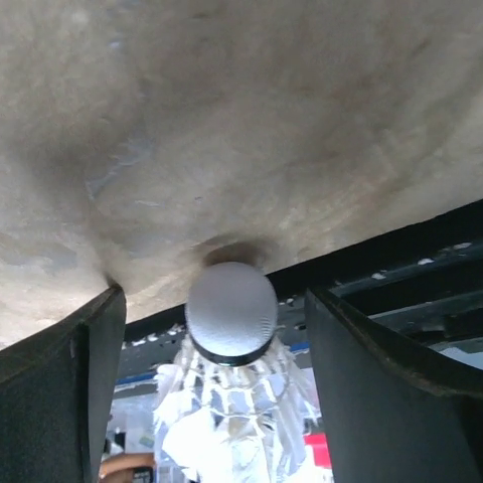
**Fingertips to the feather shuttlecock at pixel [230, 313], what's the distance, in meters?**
0.033 m

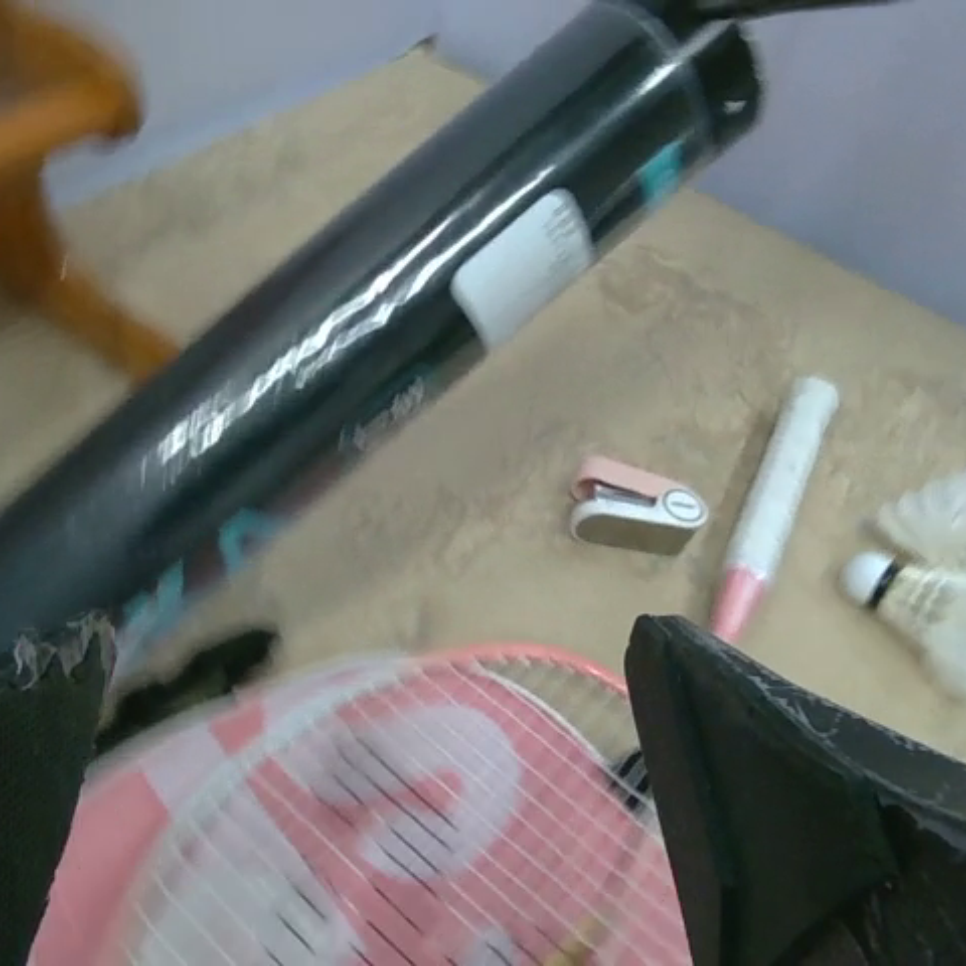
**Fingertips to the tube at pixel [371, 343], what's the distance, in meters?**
0.121 m

